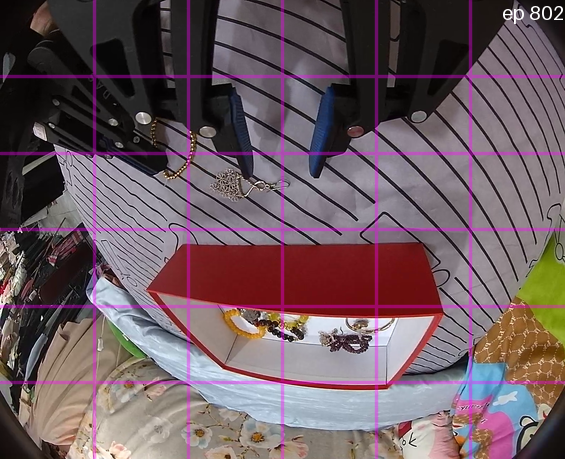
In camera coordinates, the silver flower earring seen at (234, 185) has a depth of 159mm.
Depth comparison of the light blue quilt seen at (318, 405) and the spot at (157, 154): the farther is the light blue quilt seen at (318, 405).
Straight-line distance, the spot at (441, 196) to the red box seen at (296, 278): 116mm.
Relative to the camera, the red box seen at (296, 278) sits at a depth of 142mm.
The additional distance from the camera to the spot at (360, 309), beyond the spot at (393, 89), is 48mm.
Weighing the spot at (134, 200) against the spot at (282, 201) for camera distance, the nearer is the spot at (282, 201).
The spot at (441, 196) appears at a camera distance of 119mm.
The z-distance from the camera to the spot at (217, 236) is 193mm.
